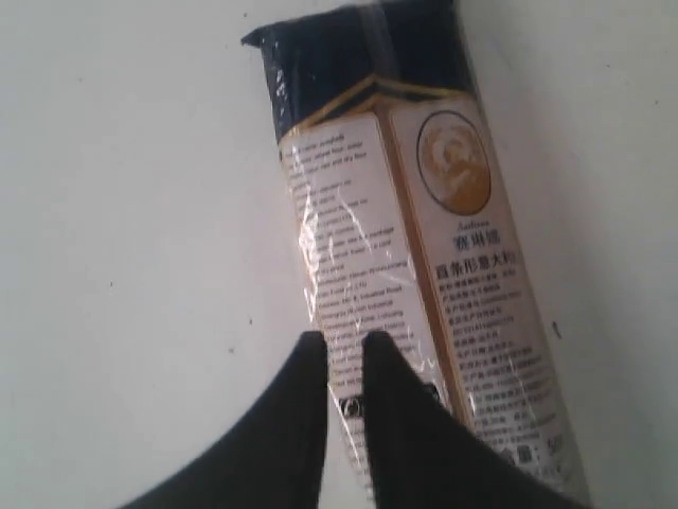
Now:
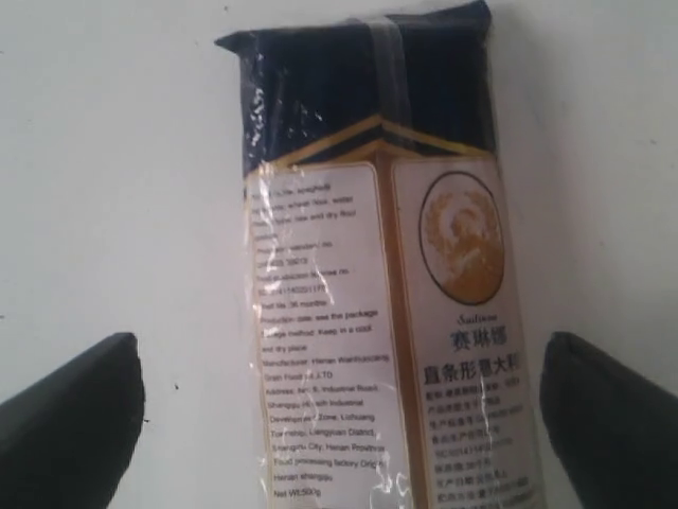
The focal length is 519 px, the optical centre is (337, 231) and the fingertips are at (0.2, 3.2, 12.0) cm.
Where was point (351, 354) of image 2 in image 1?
[378, 265]
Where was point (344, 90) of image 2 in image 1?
[344, 59]
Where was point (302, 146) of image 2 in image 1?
[318, 109]
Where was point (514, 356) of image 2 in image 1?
[508, 254]
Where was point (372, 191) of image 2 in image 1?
[376, 135]
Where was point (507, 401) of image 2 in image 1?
[506, 287]
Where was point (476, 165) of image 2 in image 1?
[457, 104]
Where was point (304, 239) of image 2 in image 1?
[330, 181]
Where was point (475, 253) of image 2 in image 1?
[465, 174]
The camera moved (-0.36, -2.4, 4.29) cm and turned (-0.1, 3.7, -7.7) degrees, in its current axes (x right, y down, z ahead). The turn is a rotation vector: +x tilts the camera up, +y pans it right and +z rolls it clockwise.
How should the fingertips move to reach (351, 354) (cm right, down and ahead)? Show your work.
In image 1: (378, 265)
Lens distortion: small
With the camera's turn undone = (378, 265) rotated by (0.1, -3.7, 7.7) degrees = (340, 267)
Shift in y = 267 - 354 = -87 px
Pixels from centre = 267 - 231 = 36 px
Depth = (focal length * move down - pixels from centre * move ahead) / shift = (519 * (-2.4) - 36 * 4.29) / (-87) = (-1245.6 - 154.44) / (-87) = -1400.04 / (-87) = 16.1 cm
Right of the camera = (x - centre x) * depth / focal length = (351 - 337) * 16.1 / 519 = 0.4 cm
Down from the camera = (y - centre y) * depth / focal length = (354 - 231) * 16.1 / 519 = 3.8 cm
From the fingertips = (right, down, depth) - fingertips = (0.4, 3.8, 16.1) - (0.2, 3.2, 12.0) = (0.2, 0.6, 4.1) cm
Between the fingers? no
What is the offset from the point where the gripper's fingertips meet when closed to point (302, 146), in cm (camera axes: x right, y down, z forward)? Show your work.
In image 1: (318, 109)
Lens distortion: small
With the camera's turn undone = (318, 109) rotated by (0.1, -3.7, 7.7) degrees = (301, 104)
Shift in y = 104 - 146 = -42 px
Pixels from centre = 104 - 231 = -127 px
Depth = (focal length * move down - pixels from centre * move ahead) / shift = (519 * (-2.4) - (-127) * 4.29) / (-42) = (-1245.6 - (-544.83)) / (-42) = -700.77 / (-42) = 16.7 cm
Right of the camera = (x - centre x) * depth / focal length = (302 - 337) * 16.7 / 519 = -1.1 cm
Down from the camera = (y - centre y) * depth / focal length = (146 - 231) * 16.7 / 519 = -2.7 cm
From the fingertips = (right, down, depth) - fingertips = (-1.1, -2.7, 16.7) - (0.2, 3.2, 12.0) = (-1.3, -5.9, 4.7) cm
Between the fingers? no
